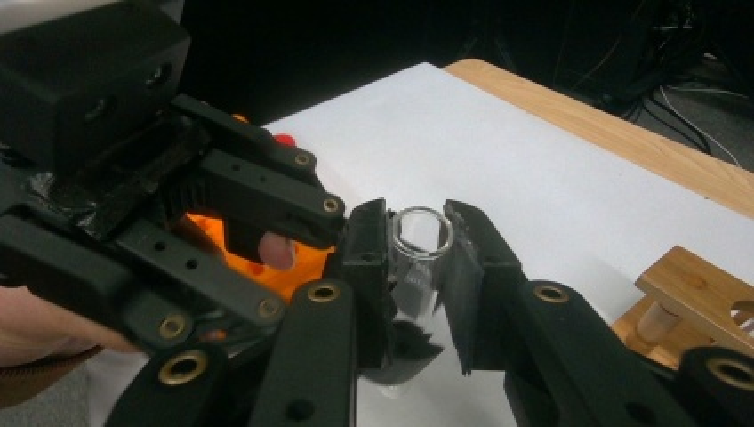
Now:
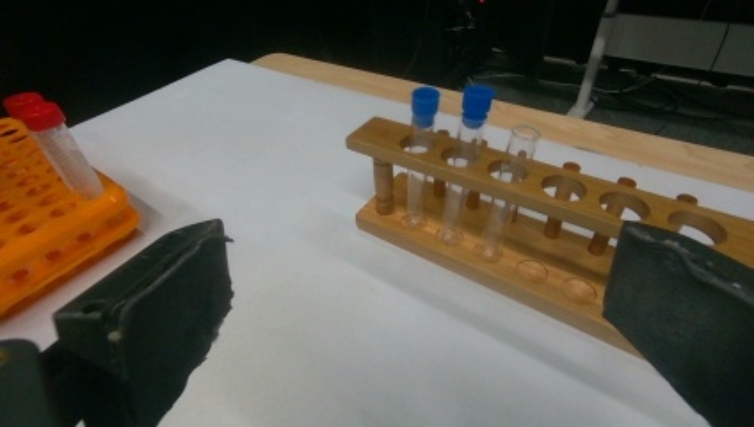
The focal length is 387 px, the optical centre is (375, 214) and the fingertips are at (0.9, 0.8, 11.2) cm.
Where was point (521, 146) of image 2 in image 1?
out of view
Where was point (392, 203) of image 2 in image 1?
[657, 346]
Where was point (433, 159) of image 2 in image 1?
out of view
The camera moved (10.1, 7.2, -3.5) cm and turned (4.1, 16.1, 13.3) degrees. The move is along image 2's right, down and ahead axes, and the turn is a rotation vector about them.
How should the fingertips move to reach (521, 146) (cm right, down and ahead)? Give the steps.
Match in image 1: out of view, so can't triangulate
Depth ≈ 20.7 cm
Right of the camera = (x - centre x) × depth / focal length = (521 - 375) × 20.7 / 387 = 7.8 cm
Down from the camera = (y - centre y) × depth / focal length = (146 - 214) × 20.7 / 387 = -3.6 cm
From the fingertips = (right, down, depth) - fingertips = (7.8, -3.6, 20.7) - (0.9, 0.8, 11.2) = (6.9, -4.4, 9.5) cm
Is that point where the fingertips would close? no
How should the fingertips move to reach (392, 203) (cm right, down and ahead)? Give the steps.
Match in image 1: (657, 346)
Lens distortion: small
With the camera's turn undone = (657, 346) rotated by (-4.1, -16.1, -13.3) degrees = (541, 306)
Shift in x = 541 - 392 = 149 px
Pixels from centre = 541 - 375 = 166 px
Depth = (focal length × move right - pixels from centre × move ahead) / shift = (387 × 10.1 - 166 × (-3.5)) / 149 = (3908.7 - (-581)) / 149 = 4489.7 / 149 = 30.1 cm
Right of the camera = (x - centre x) × depth / focal length = (392 - 375) × 30.1 / 387 = 1.3 cm
Down from the camera = (y - centre y) × depth / focal length = (203 - 214) × 30.1 / 387 = -0.9 cm
From the fingertips = (right, down, depth) - fingertips = (1.3, -0.9, 30.1) - (0.9, 0.8, 11.2) = (0.4, -1.7, 18.9) cm
Is that point where the fingertips would close? no
